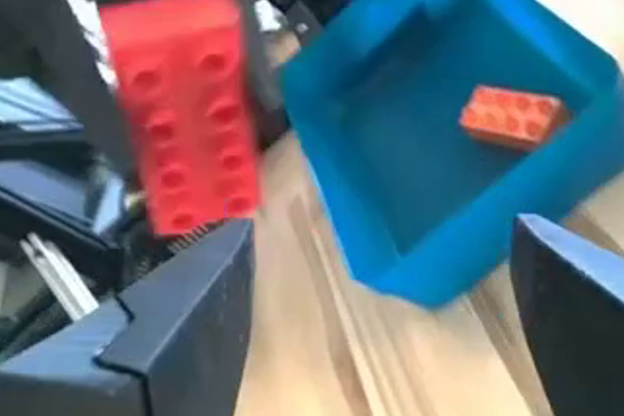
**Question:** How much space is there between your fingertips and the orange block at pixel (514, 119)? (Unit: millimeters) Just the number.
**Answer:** 316

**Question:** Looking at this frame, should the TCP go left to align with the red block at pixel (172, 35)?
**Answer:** yes

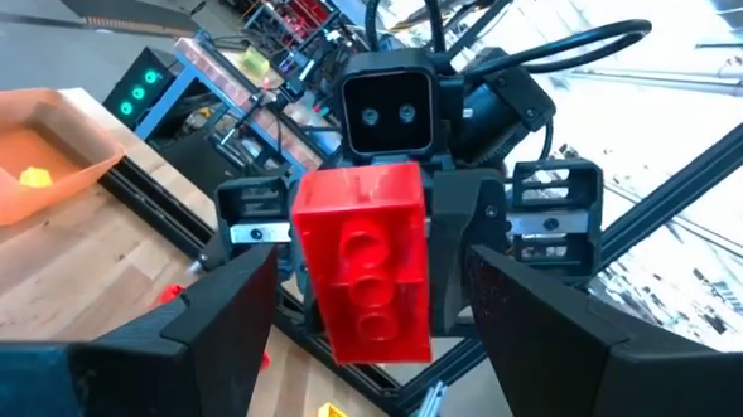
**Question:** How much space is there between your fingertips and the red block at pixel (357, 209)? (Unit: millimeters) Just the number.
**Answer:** 18

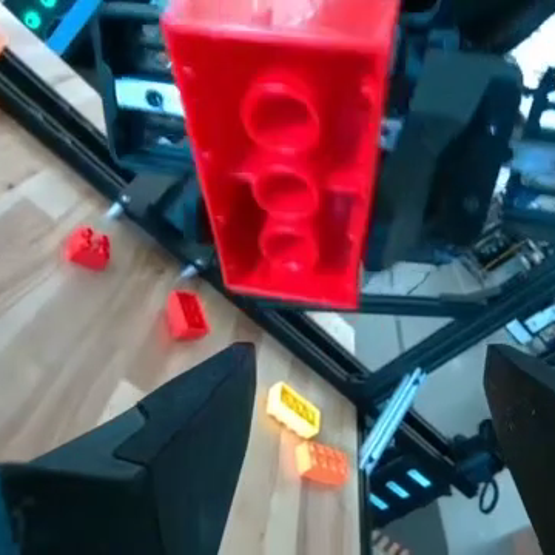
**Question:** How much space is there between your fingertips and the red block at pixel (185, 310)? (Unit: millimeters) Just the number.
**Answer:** 441

